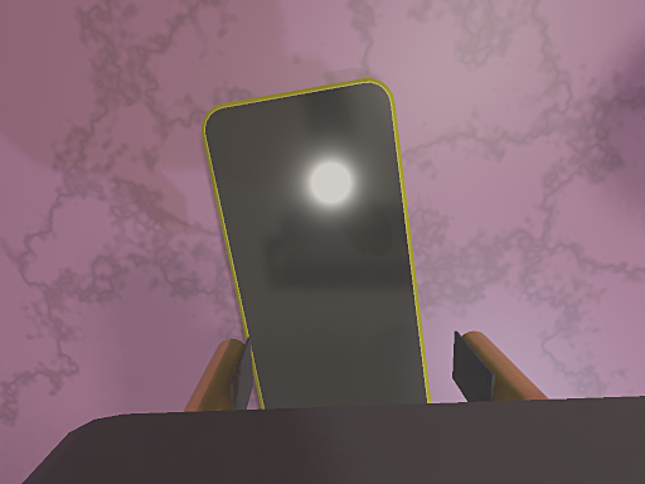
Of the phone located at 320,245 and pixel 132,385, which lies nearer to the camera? The phone located at 320,245.
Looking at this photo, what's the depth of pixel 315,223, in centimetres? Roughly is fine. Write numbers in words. Fifteen centimetres.
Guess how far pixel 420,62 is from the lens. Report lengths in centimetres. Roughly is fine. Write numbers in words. Fifteen centimetres.
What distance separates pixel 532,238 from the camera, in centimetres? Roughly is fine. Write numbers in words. Sixteen centimetres.
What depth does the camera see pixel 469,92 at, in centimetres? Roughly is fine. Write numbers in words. Fifteen centimetres.
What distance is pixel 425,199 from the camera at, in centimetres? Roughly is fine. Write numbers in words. Sixteen centimetres.
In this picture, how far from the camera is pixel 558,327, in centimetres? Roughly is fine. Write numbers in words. Seventeen centimetres.
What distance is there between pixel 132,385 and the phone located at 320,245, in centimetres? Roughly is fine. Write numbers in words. Eleven centimetres.
